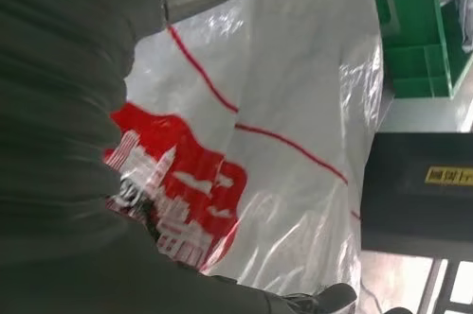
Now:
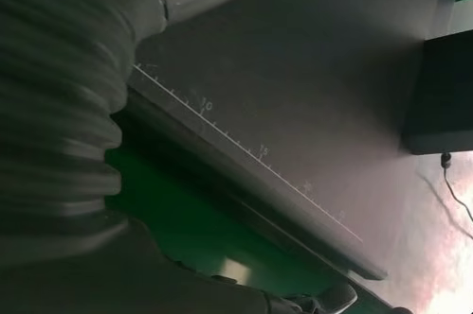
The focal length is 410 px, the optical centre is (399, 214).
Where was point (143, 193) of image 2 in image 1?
out of view
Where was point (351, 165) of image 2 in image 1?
hidden
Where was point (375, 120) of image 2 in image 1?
hidden
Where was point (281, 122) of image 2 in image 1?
hidden
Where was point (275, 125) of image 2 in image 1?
hidden
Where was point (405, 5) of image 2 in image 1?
hidden
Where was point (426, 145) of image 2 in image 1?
hidden
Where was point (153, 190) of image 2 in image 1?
out of view
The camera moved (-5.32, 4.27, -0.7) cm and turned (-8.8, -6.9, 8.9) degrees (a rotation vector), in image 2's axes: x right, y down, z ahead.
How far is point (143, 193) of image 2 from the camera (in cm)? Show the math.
Same point in image 1: out of view, so can't triangulate
Depth ~ 27.8 cm
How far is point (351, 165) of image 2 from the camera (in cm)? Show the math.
Same point in image 1: hidden, so can't triangulate
Depth ~ 38.2 cm
